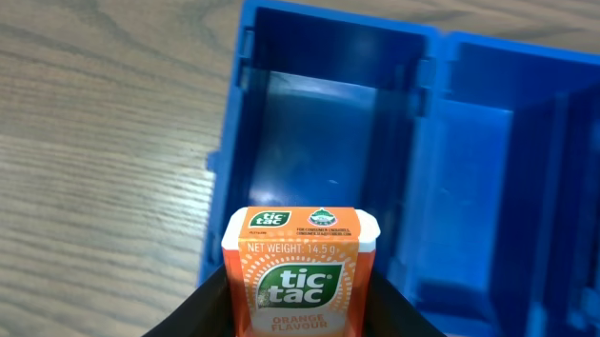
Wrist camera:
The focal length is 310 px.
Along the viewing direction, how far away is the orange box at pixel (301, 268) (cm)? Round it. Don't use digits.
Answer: Seven centimetres.
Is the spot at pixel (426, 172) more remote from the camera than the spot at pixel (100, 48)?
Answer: No.
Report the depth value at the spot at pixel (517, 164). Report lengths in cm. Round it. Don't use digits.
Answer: Twenty-two centimetres.
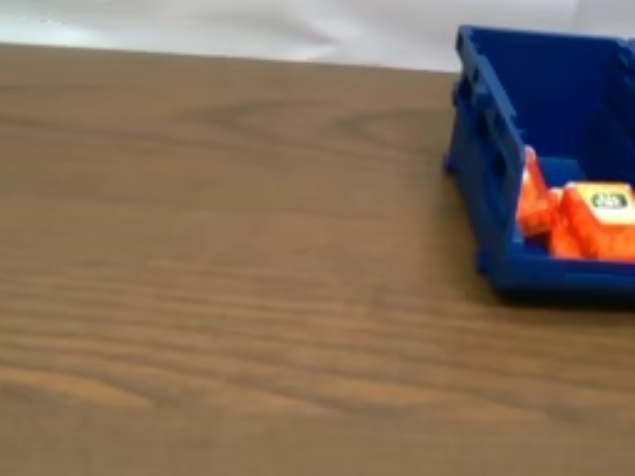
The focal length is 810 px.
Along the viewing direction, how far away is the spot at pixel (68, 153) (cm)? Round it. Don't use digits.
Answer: Forty-seven centimetres.
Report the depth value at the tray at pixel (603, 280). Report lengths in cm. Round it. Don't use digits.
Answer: Thirty-seven centimetres.
